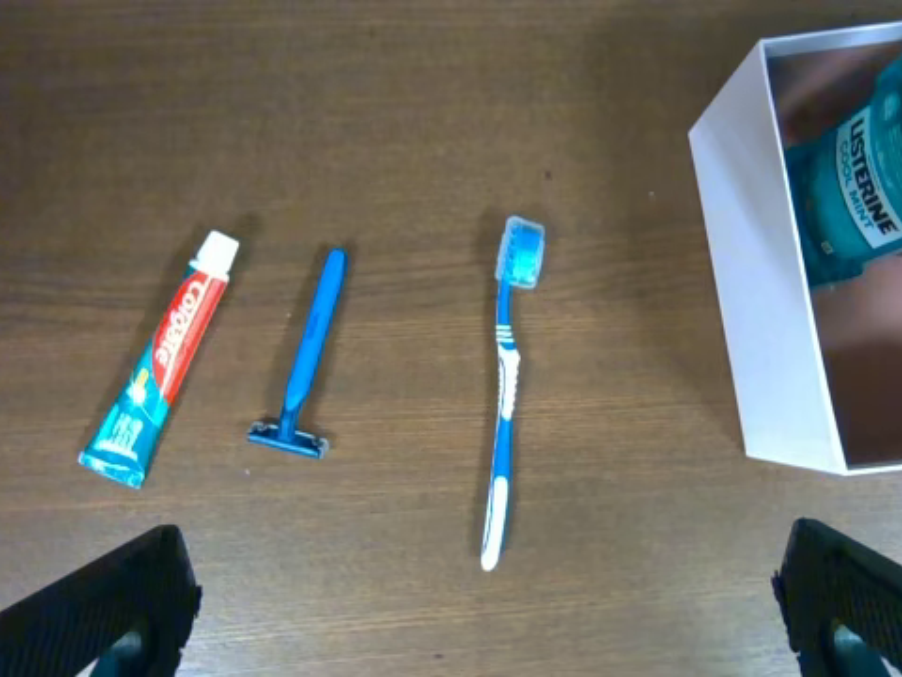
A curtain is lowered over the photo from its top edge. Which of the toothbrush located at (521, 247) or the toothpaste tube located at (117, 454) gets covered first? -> the toothbrush
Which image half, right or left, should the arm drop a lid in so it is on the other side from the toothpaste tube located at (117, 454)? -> right
